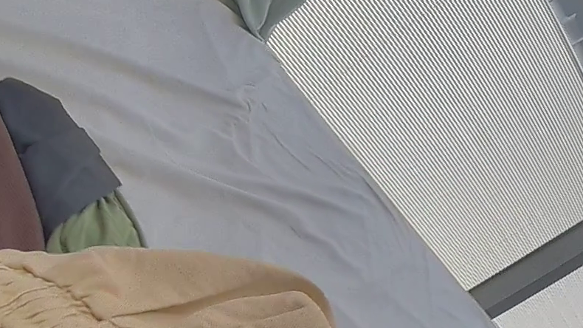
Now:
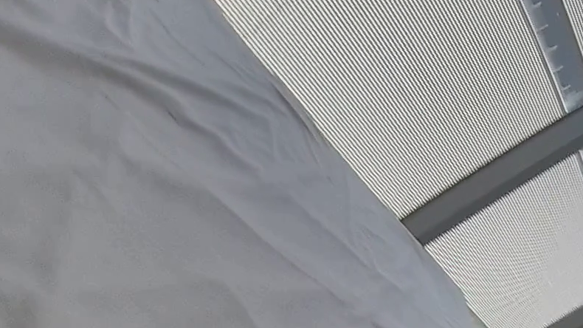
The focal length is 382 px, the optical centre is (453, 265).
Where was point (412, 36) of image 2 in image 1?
[486, 125]
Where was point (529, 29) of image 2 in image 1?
out of view
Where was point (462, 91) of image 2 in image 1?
[532, 174]
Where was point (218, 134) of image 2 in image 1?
[328, 240]
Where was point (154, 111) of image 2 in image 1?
[281, 229]
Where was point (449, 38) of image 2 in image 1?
[521, 126]
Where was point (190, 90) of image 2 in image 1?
[303, 200]
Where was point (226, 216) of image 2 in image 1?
[343, 321]
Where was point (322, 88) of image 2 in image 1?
[404, 172]
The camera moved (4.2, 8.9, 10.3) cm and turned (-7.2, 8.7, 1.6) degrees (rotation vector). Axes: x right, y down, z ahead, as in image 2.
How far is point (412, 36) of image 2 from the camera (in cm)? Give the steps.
In image 1: (486, 125)
Lens distortion: too large to triangulate
Estimated depth: about 109.4 cm
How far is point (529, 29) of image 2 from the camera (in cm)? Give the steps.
In image 1: out of view, so can't triangulate
Estimated depth: about 117.9 cm
